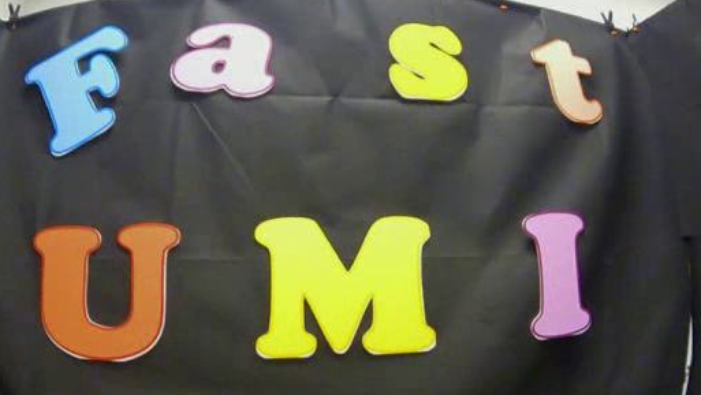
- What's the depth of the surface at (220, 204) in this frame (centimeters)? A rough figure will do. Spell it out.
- eighty-one centimetres
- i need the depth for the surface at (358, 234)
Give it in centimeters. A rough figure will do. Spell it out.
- eighty-four centimetres
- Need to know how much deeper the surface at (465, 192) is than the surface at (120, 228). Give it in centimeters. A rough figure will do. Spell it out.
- thirteen centimetres
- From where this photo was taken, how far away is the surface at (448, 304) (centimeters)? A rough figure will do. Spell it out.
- eighty-two centimetres
